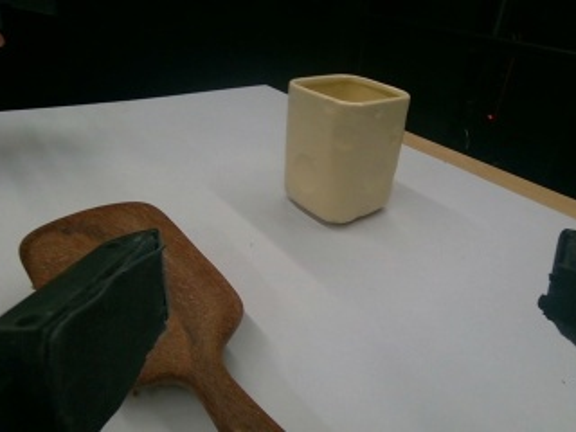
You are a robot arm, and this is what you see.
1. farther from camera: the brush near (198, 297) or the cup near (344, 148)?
the cup
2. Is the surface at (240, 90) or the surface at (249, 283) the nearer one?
the surface at (249, 283)
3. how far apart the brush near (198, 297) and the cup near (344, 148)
roughly 15.9 centimetres
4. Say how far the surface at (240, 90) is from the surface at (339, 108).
roughly 44.4 centimetres
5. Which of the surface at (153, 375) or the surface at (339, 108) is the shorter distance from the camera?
the surface at (153, 375)
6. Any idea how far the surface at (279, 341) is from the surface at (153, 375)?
roughly 7.9 centimetres
